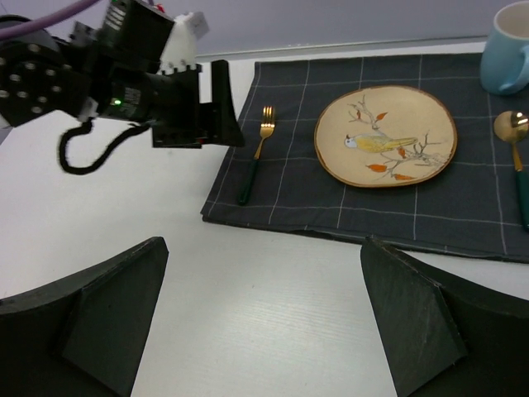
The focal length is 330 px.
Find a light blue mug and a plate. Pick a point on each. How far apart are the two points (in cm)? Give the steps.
Light blue mug: at (504, 72), depth ≈ 45.2 cm
Plate: at (384, 136), depth ≈ 49.0 cm
Gap across the image ≈ 17.6 cm
Depth gap = 49.0 − 45.2 = 3.8 cm
Straight-line distance = √(gap across the image² + depth gap²) = √(17.6² + 3.8²) = 18.0 cm
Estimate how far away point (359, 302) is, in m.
0.387
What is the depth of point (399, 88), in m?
0.514
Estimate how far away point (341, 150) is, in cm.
49.4
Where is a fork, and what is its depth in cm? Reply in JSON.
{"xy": [269, 113], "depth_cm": 57.9}
